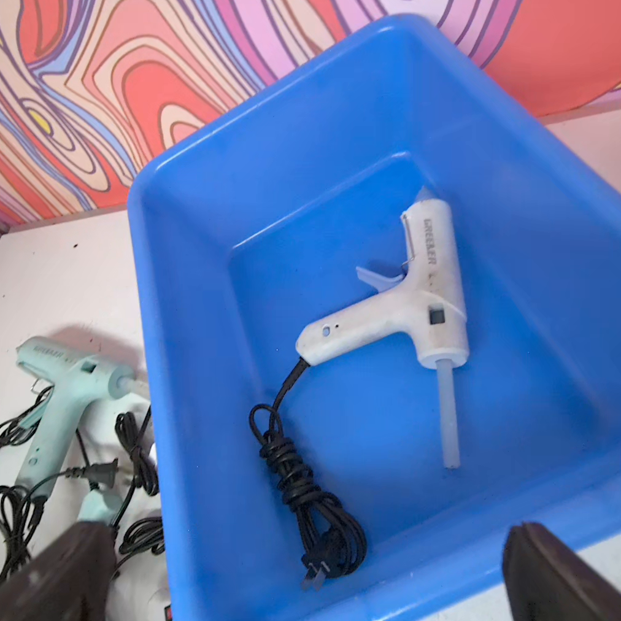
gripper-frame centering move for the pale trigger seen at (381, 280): 5.9 centimeters right, then 5.7 centimeters down.
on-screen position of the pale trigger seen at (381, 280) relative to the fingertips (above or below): Above.
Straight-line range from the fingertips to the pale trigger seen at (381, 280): 30.1 centimeters.
